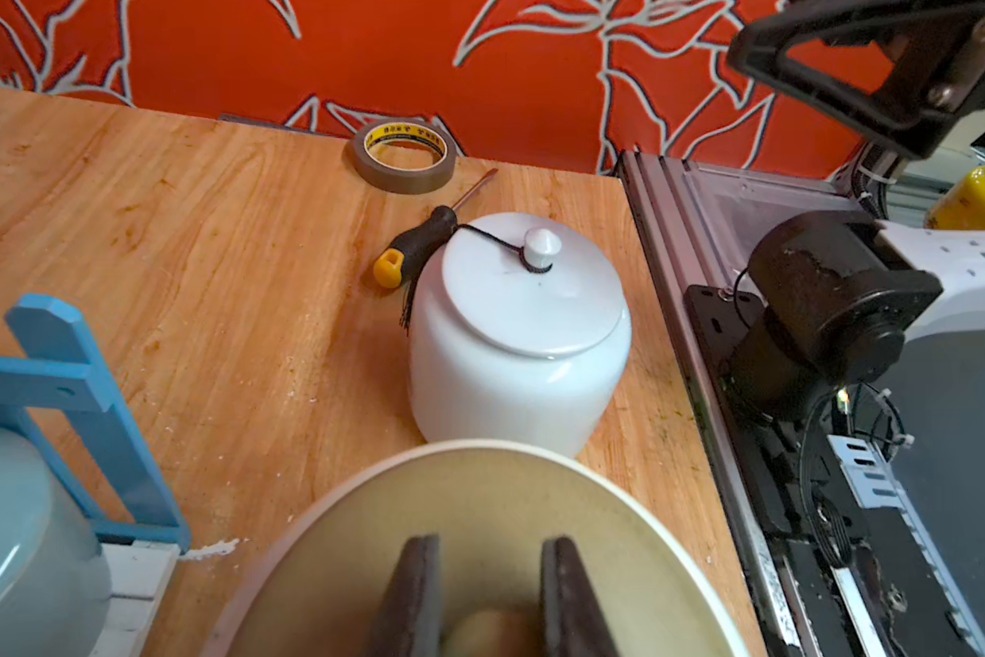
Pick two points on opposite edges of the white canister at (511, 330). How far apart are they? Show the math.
True size ≈ 11.6 cm
Edge pixels: (411, 320), (629, 343)
Size in the image = √((629 − 411)² + (343 − 320)²) = 219 px
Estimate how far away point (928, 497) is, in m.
0.368
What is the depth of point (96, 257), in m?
0.388
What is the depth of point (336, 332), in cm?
38.0
